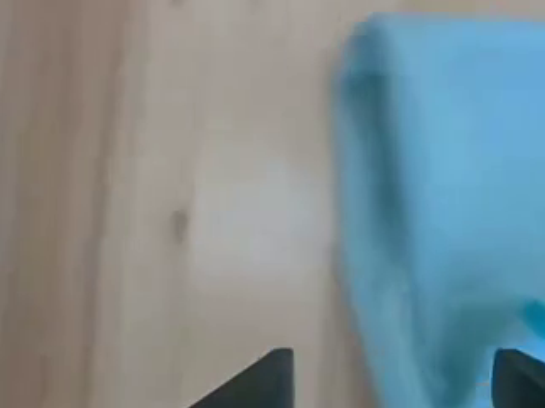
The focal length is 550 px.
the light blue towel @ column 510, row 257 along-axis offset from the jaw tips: 10.4cm.
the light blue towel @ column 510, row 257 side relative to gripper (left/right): Right.
